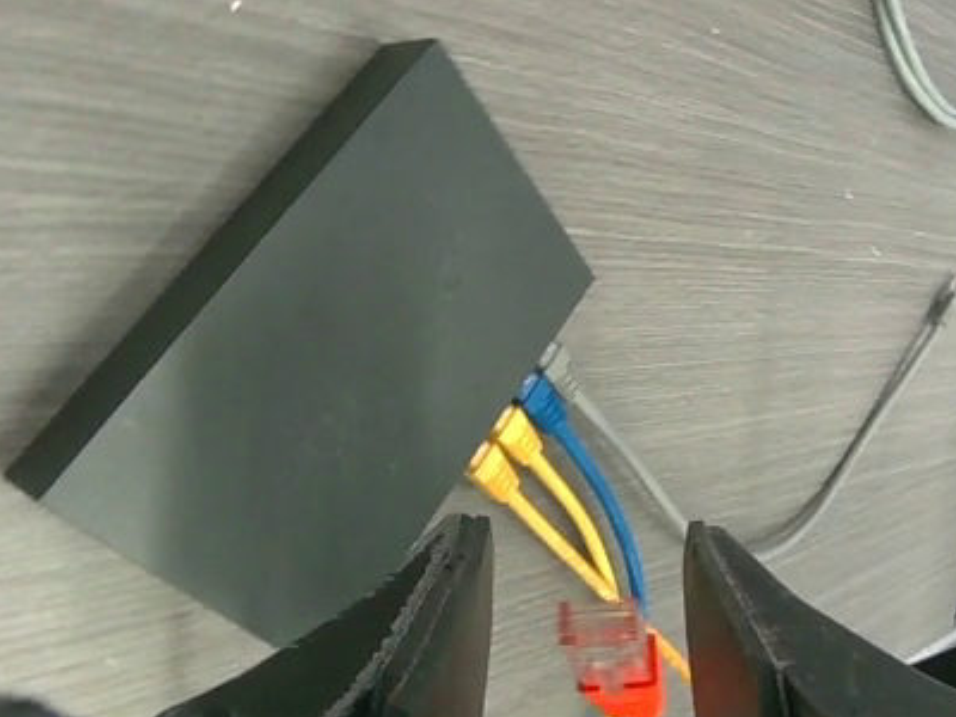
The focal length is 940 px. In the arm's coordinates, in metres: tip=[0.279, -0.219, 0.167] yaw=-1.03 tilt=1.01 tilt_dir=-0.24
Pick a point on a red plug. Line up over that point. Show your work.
Red plug: at (610, 646)
Going straight down, the gripper lands at: (204, 418)
Error right in the image ≈ -0.002 m
Error up in the image ≈ -0.016 m
Image right, in the arm's axes = (cos(yaw), sin(yaw)) = (cos(-1.03), sin(-1.03)) = (0.515, -0.857)
Image up, in the arm's axes = (-sin(yaw), cos(yaw)) = (0.857, 0.515)
Move = error right · image right + error up · image up = -0.002 · (0.515, -0.857) + (-0.016) · (0.857, 0.515) = (-0.015, -0.007) m
Goal = tip + move = (0.279, -0.219) + (-0.015, -0.007) = (0.264, -0.226) m
Length of the move = √((-0.015)² + (-0.007)²) = 0.017 m
Lined up before the move (within 0.02 m)? 0.017 < 0.02, so yes
